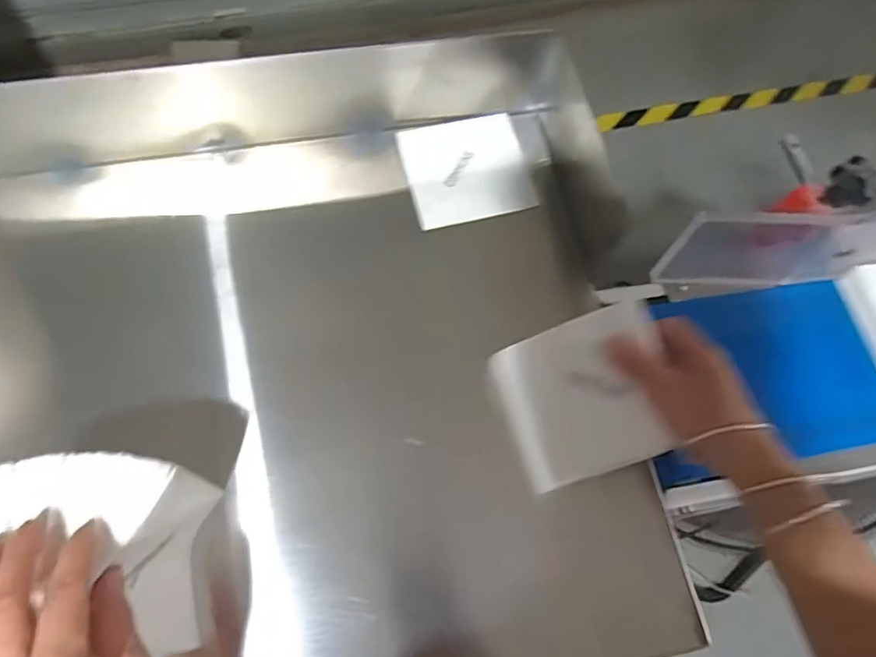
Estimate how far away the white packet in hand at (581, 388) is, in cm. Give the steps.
Edges: (493, 390), (657, 336)
True size ≈ 13.6 cm
Size in pixels = √((657 − 493)² + (390 − 336)²) = 173 px
Focal length ≈ 590 px
Depth = focal length × true size ÷ size in pixels = 590 × 13.6 ÷ 173 = 46.4 cm
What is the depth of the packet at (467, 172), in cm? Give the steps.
Edges: (404, 174), (536, 149)
True size ≈ 13.0 cm
Size in pixels = √((536 − 404)² + (174 − 149)²) = 134 px
Depth = focal length × true size ÷ size in pixels = 590 × 13.0 ÷ 134 = 57.2 cm
